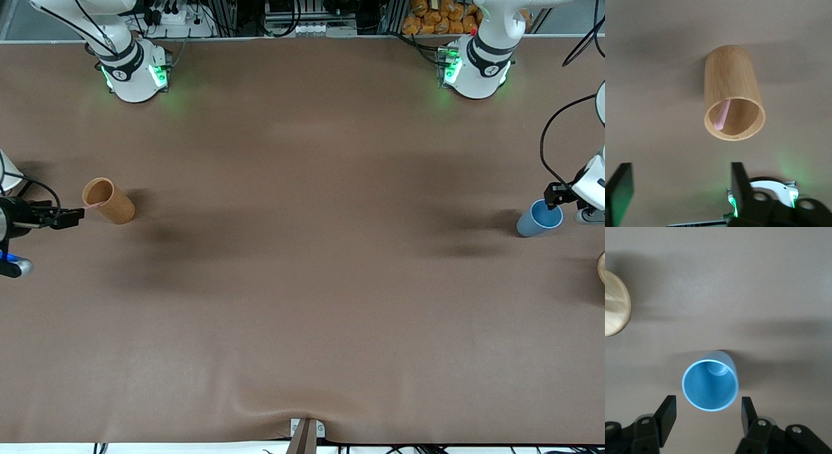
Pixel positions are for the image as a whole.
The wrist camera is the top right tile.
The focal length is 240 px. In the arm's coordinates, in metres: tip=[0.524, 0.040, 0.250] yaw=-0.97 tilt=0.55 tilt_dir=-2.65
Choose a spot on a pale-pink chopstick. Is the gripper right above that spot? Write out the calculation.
Pale-pink chopstick: pixel (722, 113)
Going straight down, the gripper lands at: (699, 20)
Error right in the image ≈ 0.038 m
Error up in the image ≈ -0.109 m
Image right, in the arm's axes = (cos(yaw), sin(yaw)) = (cos(-0.97), sin(-0.97)) = (0.565, -0.825)
Image up, in the arm's axes = (-sin(yaw), cos(yaw)) = (0.825, 0.565)
Move = error right × image right + error up × image up = 0.038 × (0.565, -0.825) + (-0.109) × (0.825, 0.565) = (-0.068, -0.093) m
Goal = tip + move = (0.524, 0.040) + (-0.068, -0.093) = (0.456, -0.053) m
Length of the move = √((-0.068)² + (-0.093)²) = 0.115 m
Lined up (within 0.02 m)? 0.115 ≥ 0.02, so no
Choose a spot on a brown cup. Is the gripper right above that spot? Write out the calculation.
Brown cup: pixel (733, 91)
Going straight down, the gripper lands at: (699, 20)
Error right in the image ≈ 0.047 m
Error up in the image ≈ -0.043 m
Image right, in the arm's axes = (cos(yaw), sin(yaw)) = (cos(-0.97), sin(-0.97)) = (0.565, -0.825)
Image up, in the arm's axes = (-sin(yaw), cos(yaw)) = (0.825, 0.565)
Move = error right × image right + error up × image up = 0.047 × (0.565, -0.825) + (-0.043) × (0.825, 0.565) = (-0.009, -0.063) m
Goal = tip + move = (0.524, 0.040) + (-0.009, -0.063) = (0.515, -0.023) m
Length of the move = √((-0.009)² + (-0.063)²) = 0.064 m
Lined up (within 0.02 m)? 0.064 ≥ 0.02, so no
